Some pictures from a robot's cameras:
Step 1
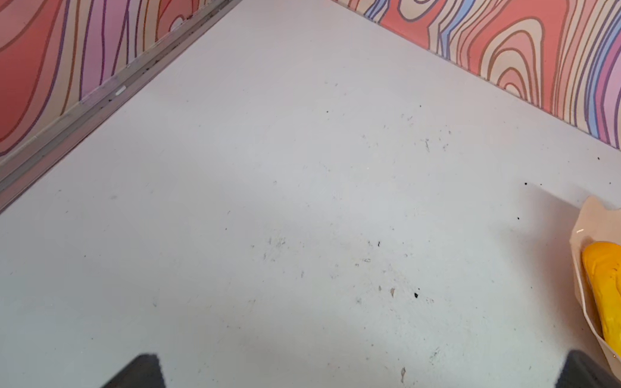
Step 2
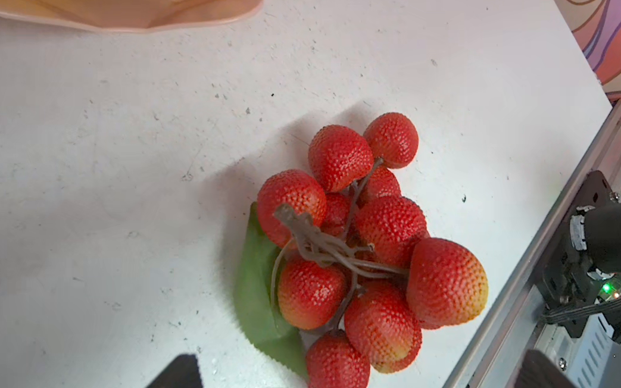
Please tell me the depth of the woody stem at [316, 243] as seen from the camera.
Approximately 0.176 m.
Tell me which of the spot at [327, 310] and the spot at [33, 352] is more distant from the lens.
The spot at [327, 310] is more distant.
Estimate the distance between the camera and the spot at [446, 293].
Roughly 0.183 m from the viewpoint.
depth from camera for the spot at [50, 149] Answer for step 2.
Depth: 0.205 m.
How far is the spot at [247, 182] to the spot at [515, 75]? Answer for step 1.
They're about 0.502 m apart.
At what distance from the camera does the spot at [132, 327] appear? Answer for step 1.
The camera is 0.304 m from the spot at [132, 327].
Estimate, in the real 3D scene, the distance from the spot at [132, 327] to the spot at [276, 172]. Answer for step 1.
I get 0.173 m.
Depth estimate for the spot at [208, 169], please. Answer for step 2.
Depth: 0.238 m.
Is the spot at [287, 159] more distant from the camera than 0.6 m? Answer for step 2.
nope
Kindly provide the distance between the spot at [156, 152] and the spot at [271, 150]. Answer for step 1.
About 0.108 m apart.
